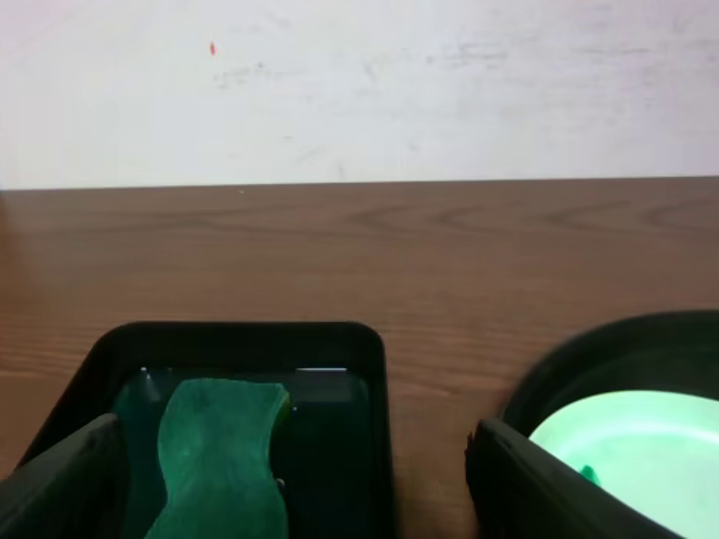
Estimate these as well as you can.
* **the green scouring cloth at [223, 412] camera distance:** 10.8 inches
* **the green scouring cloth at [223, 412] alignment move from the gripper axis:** Left: 1.6 inches, down: 4.7 inches
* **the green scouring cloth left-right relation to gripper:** Left
